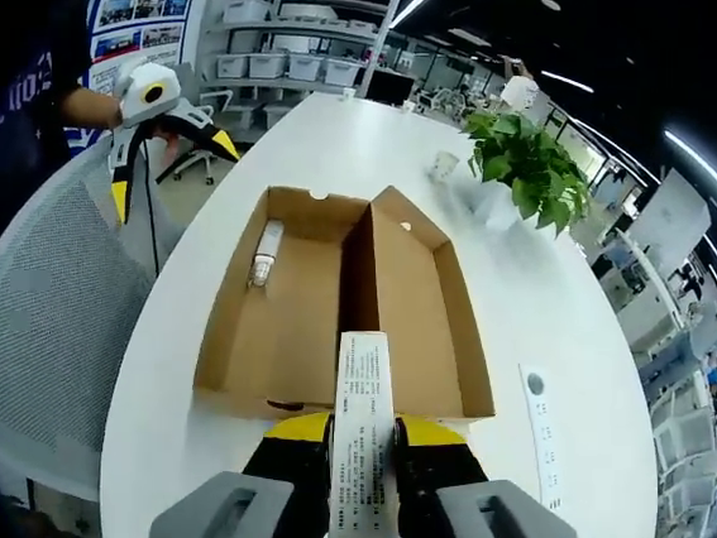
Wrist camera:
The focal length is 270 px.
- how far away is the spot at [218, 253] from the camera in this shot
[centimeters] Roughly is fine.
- Approx. 36 centimeters.
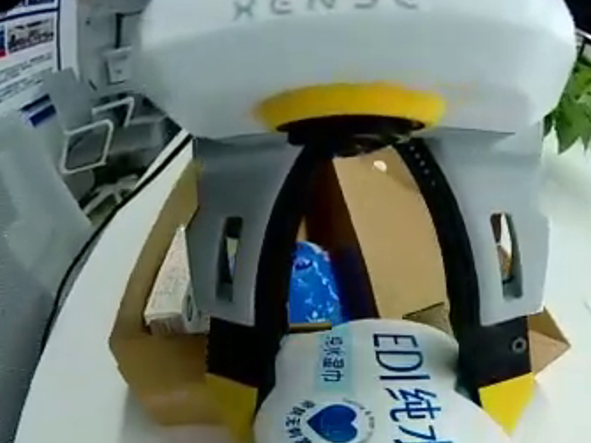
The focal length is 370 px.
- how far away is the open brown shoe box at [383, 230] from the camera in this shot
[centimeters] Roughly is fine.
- Approx. 29 centimeters.
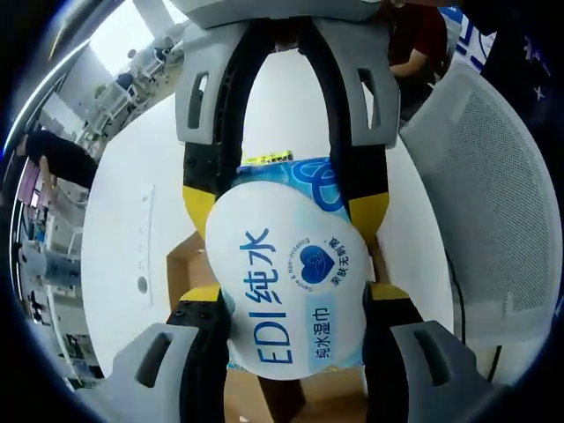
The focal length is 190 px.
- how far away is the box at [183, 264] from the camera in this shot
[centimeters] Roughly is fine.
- Approx. 27 centimeters.
